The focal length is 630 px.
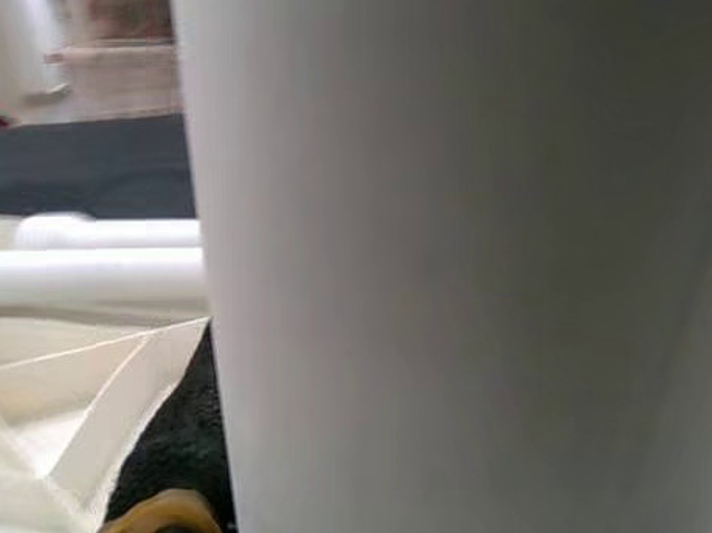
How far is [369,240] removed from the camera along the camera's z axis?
4.4 centimetres

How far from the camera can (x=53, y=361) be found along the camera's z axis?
0.826ft

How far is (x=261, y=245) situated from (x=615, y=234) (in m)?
0.03

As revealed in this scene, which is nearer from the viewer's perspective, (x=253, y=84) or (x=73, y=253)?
(x=253, y=84)

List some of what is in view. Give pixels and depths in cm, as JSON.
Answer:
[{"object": "leg", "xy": [500, 251], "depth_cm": 4.2}]

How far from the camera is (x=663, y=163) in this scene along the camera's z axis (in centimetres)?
4.0

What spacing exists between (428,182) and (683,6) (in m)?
0.02

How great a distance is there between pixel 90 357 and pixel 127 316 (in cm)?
3.0

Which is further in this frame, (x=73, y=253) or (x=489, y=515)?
(x=73, y=253)

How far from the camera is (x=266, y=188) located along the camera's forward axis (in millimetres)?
47

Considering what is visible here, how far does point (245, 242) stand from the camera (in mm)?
50

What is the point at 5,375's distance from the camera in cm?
24.7

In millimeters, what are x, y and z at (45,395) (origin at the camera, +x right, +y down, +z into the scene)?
(-123, 51, 245)

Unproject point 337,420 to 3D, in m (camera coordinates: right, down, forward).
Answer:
(-0.002, 0.013, 0.052)

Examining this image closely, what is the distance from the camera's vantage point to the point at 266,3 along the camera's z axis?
1.65 inches

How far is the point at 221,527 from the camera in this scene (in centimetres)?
6.6

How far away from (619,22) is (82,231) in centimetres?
29.4
